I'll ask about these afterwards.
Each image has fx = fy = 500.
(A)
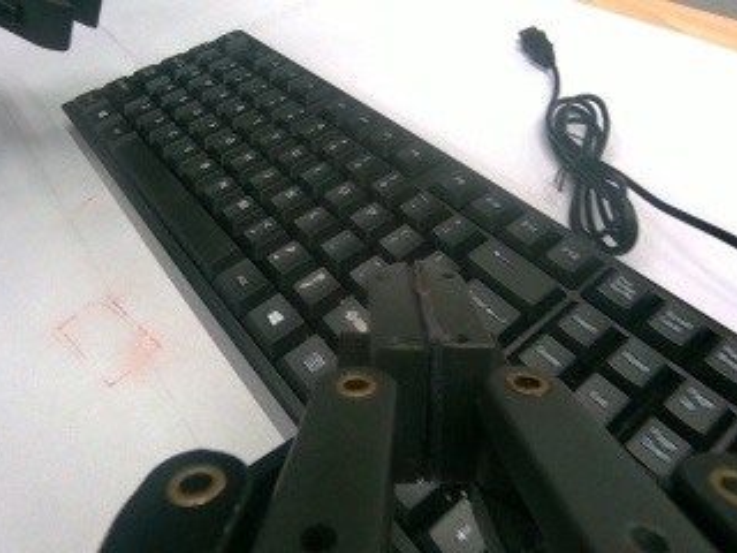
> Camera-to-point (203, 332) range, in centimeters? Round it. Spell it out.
Twenty centimetres
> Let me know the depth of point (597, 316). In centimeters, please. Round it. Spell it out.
Seventeen centimetres
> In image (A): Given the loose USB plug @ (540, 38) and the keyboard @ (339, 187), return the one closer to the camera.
The keyboard
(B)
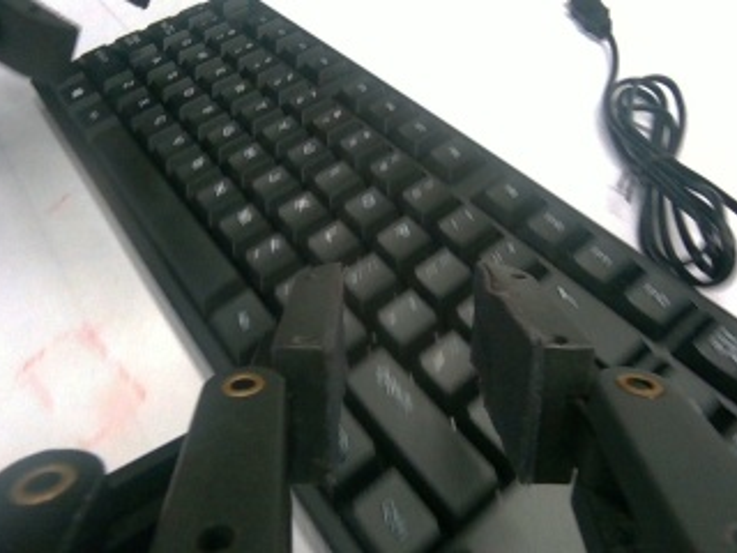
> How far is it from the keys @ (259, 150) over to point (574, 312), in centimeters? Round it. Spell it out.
Thirteen centimetres
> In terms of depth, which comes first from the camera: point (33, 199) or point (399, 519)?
Point (399, 519)
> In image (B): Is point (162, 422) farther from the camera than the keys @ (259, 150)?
No
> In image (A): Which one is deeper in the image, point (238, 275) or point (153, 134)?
Point (153, 134)
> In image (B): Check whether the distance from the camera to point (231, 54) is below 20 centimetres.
No
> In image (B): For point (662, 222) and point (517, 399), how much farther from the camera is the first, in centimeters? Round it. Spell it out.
Eleven centimetres
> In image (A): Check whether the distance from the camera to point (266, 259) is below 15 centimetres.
No
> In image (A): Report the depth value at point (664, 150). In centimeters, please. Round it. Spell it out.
Twenty-six centimetres
